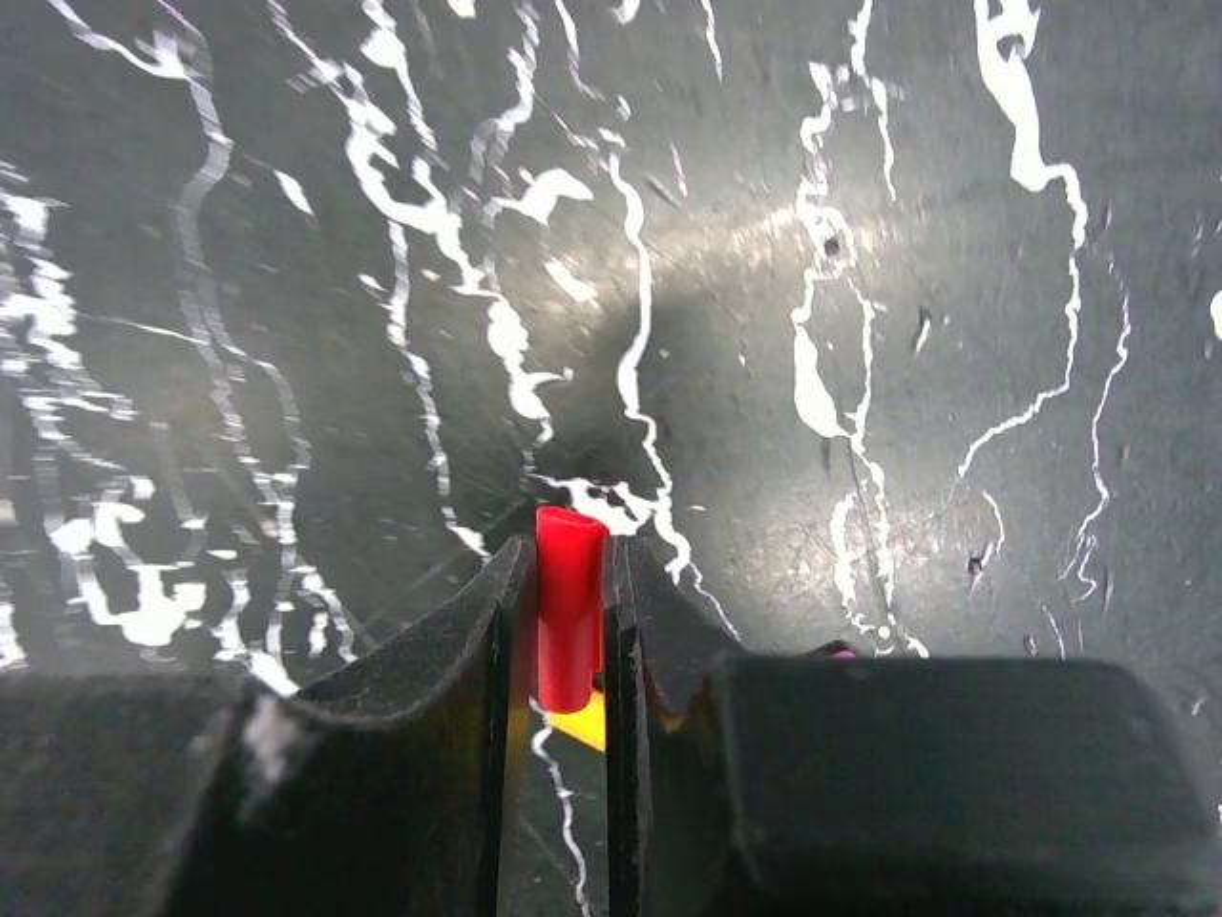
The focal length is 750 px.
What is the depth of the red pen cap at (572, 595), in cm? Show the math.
Actual size ≈ 4.0 cm
Endpoints: (572, 512), (572, 711)
Size in pixels = 711 - 512 = 199 px
Distance from the camera = focal length · actual size / size in pixels = 750 · 4.0 / 199 = 15.1 cm
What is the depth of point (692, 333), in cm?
18.0
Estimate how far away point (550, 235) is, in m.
0.177
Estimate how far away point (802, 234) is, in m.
0.175
